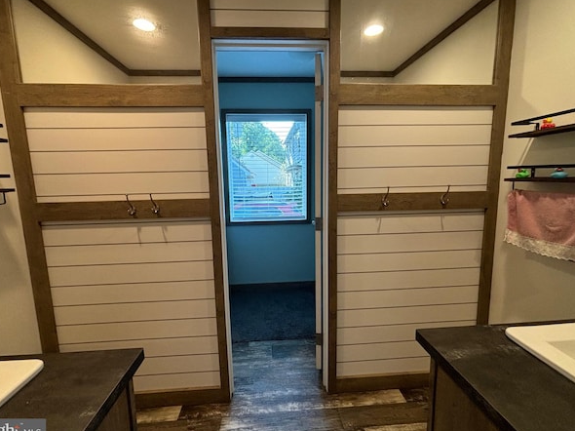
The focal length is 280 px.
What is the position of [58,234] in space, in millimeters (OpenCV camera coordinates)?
(-1360, 111, 1617)

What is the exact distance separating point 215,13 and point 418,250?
190cm

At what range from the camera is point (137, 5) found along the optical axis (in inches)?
60.7

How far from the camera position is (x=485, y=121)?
1.75 meters

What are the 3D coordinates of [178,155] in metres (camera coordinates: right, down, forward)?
(-0.65, -0.36, 1.63)

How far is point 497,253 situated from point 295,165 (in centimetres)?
215

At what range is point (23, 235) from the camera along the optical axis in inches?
61.3

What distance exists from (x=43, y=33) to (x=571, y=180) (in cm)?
282

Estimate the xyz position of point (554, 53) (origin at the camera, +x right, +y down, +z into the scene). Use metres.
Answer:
(1.37, -0.84, 1.44)

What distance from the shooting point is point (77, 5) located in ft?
4.97

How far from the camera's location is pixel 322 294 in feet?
6.32

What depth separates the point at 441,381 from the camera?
3.40ft

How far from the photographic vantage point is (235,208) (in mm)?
3407

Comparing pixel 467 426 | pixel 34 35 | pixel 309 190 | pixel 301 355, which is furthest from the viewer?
pixel 309 190

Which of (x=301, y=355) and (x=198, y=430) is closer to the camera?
(x=198, y=430)

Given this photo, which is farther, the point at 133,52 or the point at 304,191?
the point at 304,191

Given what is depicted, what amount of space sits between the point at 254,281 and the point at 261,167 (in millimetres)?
1459

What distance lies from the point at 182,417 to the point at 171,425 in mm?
75

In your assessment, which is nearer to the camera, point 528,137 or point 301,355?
point 528,137

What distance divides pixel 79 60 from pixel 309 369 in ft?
8.55

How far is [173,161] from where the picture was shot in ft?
5.36

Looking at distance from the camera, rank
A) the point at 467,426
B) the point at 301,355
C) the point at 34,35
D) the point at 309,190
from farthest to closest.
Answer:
the point at 309,190 > the point at 301,355 > the point at 34,35 > the point at 467,426

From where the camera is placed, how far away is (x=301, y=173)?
339cm
